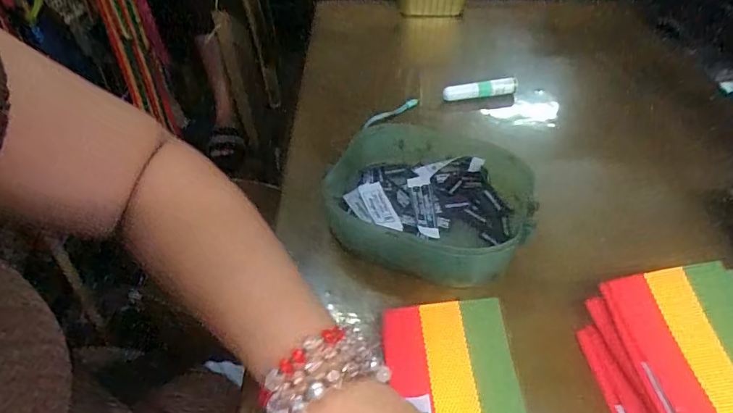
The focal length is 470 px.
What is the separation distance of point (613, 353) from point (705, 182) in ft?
0.73

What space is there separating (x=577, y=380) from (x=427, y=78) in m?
0.65

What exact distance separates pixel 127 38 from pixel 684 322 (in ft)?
2.92

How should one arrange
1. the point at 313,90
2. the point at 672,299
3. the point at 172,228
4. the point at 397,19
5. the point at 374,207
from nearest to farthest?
the point at 172,228, the point at 672,299, the point at 374,207, the point at 397,19, the point at 313,90

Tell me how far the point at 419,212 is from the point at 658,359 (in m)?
0.20

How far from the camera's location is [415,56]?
822 millimetres

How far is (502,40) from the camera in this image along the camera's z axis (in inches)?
31.71

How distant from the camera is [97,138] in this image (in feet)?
0.91

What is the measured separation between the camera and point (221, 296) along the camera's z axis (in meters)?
0.27

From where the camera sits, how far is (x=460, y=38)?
0.79 m

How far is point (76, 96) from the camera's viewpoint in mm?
275

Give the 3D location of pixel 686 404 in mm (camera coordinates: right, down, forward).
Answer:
(185, 115, 270)

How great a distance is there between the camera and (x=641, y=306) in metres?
0.31

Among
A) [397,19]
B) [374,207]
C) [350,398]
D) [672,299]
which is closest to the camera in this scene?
[350,398]

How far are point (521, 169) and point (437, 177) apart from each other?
0.247 feet

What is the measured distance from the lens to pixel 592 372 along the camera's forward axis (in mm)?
314

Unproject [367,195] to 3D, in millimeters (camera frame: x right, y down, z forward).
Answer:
(1, -9, 415)

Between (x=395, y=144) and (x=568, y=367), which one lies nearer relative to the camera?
(x=568, y=367)

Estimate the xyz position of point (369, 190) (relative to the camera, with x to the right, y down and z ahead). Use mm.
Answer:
(2, -15, 419)

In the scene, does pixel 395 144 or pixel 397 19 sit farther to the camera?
pixel 397 19

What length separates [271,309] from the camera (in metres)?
0.26

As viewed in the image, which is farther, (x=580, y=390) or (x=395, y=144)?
(x=395, y=144)

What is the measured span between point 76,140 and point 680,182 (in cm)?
49.0
